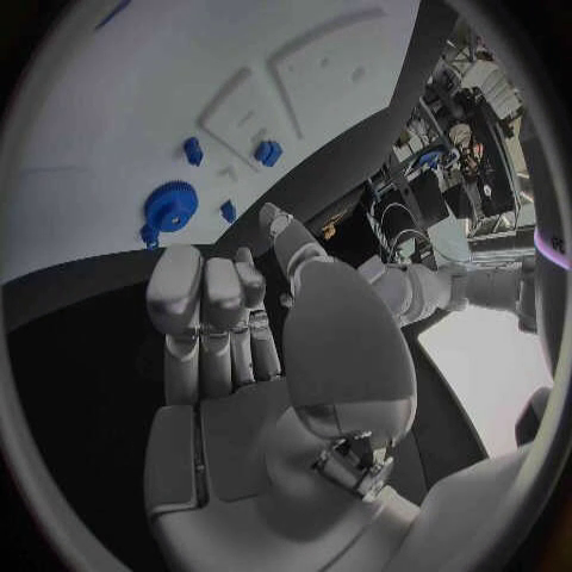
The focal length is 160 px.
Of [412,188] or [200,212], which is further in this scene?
[412,188]

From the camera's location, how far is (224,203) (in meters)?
0.22

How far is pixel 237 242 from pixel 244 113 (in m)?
0.33

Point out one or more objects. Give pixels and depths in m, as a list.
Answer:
- gear (171,206): 0.132 m

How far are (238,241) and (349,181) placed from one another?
0.38m

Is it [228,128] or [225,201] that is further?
[225,201]

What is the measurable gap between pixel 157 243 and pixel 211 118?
130 millimetres

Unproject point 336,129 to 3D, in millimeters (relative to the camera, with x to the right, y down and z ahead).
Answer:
(81, -182, 183)

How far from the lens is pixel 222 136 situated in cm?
11.1

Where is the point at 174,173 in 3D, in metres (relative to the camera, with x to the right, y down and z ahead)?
(-0.101, -0.085, 0.118)

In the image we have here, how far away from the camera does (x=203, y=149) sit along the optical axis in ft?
0.39

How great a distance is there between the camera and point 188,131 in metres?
0.09

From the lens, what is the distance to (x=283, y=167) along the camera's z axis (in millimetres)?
218

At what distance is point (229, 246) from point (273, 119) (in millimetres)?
313

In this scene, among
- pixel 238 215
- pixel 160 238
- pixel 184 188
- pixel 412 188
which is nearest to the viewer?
pixel 184 188

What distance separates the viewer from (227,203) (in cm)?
21.5

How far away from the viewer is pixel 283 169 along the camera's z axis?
22.5 cm

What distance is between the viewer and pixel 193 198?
0.491ft
